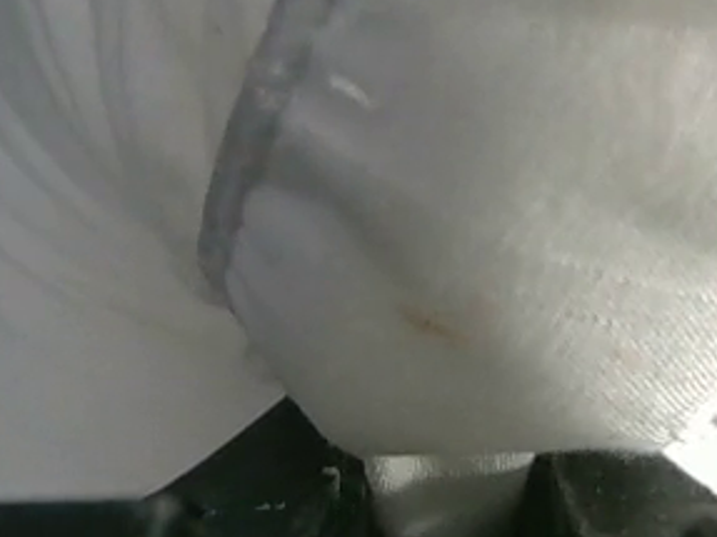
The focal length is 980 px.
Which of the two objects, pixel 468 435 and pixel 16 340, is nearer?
pixel 468 435

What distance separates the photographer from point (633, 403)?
87 millimetres

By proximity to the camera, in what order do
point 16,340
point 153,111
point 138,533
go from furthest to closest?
1. point 16,340
2. point 153,111
3. point 138,533

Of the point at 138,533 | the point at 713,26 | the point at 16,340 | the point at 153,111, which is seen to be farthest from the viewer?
the point at 16,340

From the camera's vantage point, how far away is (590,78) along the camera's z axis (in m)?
0.075

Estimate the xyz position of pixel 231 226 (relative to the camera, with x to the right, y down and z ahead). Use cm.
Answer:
(-1.2, -0.4, 9.4)

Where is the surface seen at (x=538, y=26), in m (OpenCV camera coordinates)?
(0.014, -0.019, 0.075)

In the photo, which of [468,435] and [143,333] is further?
[143,333]

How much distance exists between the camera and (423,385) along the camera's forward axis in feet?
0.294

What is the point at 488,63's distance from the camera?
77 mm

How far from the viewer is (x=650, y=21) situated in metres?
0.074

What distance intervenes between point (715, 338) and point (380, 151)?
0.113 ft

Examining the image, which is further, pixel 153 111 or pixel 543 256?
pixel 153 111

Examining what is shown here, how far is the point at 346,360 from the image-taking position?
92 millimetres

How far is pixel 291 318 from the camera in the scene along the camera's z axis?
0.093 meters

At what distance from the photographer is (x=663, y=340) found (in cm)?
8.5

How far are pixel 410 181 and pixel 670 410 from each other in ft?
0.107

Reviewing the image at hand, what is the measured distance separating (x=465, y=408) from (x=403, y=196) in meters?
0.021

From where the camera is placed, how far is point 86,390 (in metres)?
0.137

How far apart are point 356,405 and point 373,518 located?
2.1 cm

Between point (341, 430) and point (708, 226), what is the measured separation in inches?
1.50

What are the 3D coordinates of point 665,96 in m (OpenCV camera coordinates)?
(0.025, -0.014, 0.076)
